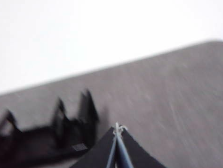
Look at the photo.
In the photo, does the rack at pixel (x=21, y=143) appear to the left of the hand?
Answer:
yes
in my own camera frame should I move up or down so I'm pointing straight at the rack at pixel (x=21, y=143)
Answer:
down
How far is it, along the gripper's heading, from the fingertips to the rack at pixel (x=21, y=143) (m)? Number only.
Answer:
0.276
